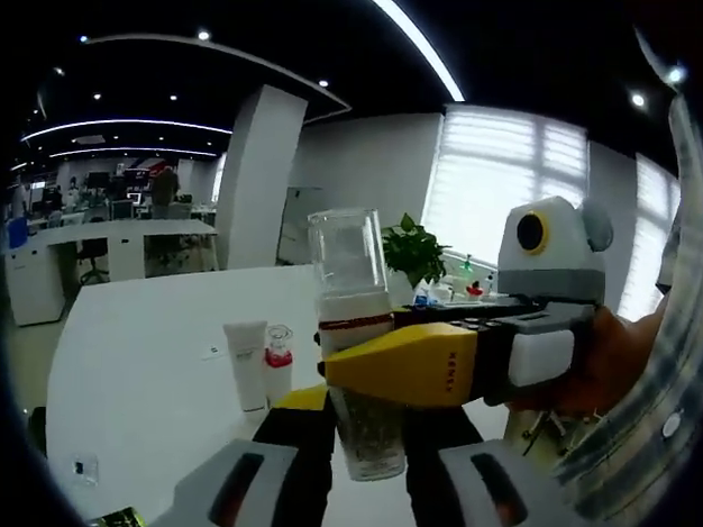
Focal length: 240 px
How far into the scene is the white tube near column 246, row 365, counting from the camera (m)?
Approximately 0.277 meters.
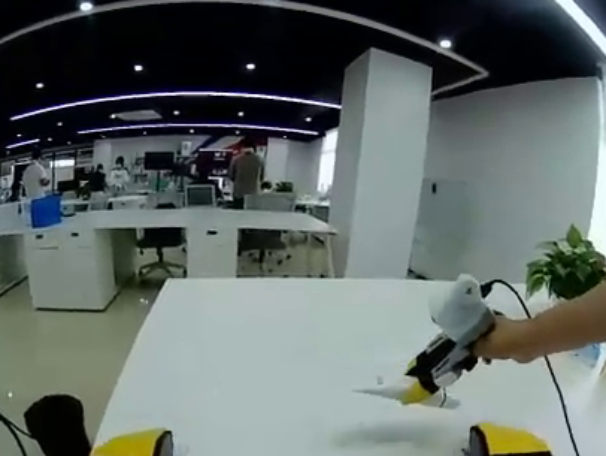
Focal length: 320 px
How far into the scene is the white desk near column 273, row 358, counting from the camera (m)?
Approximately 0.616 meters.
